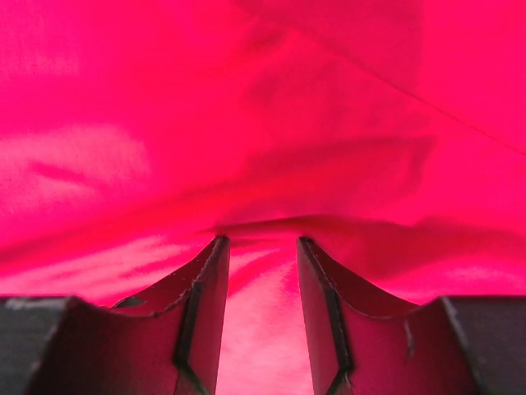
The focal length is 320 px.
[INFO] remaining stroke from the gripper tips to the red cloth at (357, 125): 1.1 centimeters
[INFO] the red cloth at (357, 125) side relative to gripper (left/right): Right
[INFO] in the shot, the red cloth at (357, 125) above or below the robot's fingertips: Above
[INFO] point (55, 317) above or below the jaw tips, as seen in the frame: Below
